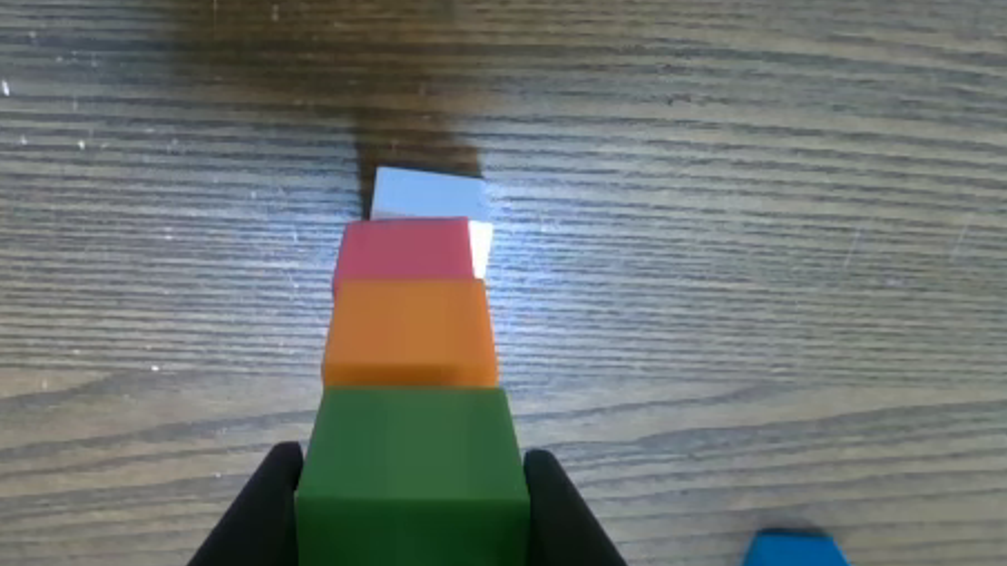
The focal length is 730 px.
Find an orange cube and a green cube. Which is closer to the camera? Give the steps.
Orange cube: at (413, 337), depth: about 11.1 cm
Green cube: at (413, 495), depth: about 8.1 cm
Depths: 8.1 < 11.1
Closer to the camera: green cube
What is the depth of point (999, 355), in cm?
19.6
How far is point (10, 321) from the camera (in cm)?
19.5
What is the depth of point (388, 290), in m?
0.122
